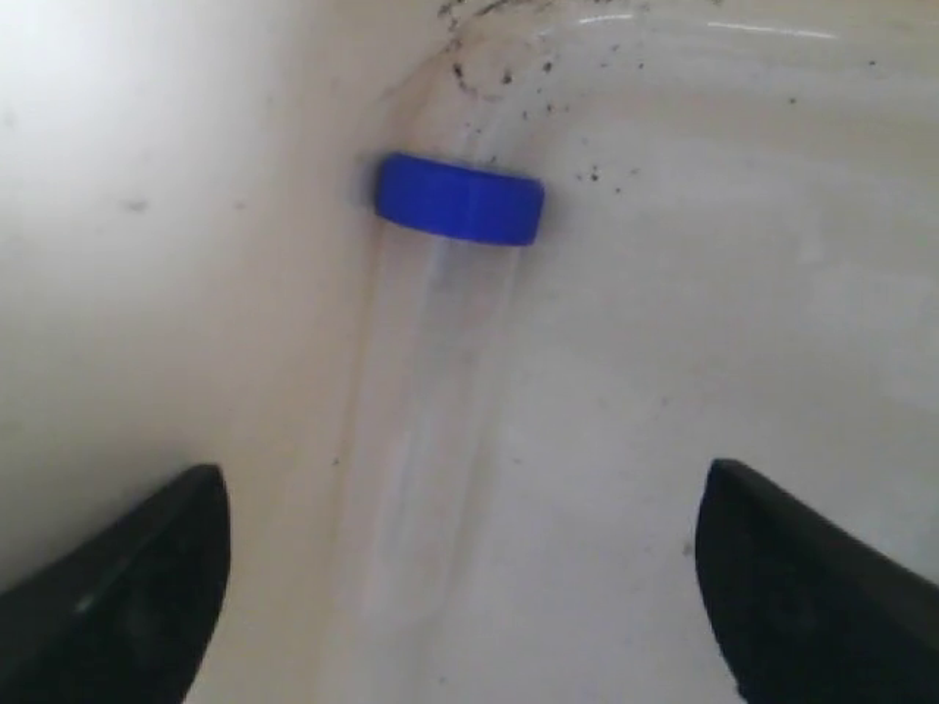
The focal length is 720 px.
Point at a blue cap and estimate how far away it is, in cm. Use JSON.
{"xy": [458, 200], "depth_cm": 13.1}
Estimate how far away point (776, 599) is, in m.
0.095
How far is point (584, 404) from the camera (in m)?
0.154
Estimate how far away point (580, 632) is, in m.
0.162
